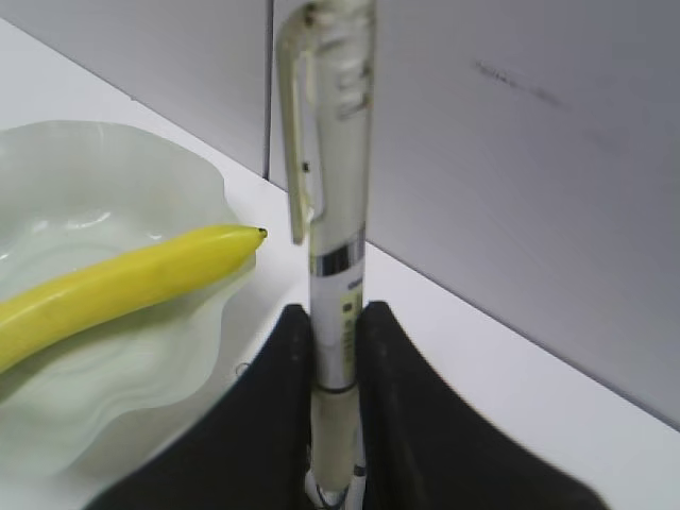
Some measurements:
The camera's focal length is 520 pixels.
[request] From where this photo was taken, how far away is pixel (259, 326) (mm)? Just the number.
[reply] 324
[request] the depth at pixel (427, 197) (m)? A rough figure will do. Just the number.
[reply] 0.31
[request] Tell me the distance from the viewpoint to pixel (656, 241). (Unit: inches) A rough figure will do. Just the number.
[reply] 10
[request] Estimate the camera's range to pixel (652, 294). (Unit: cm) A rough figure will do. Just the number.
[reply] 27
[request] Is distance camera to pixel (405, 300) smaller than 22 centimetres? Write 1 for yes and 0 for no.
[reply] 0
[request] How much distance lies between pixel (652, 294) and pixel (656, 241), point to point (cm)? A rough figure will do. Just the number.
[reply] 3
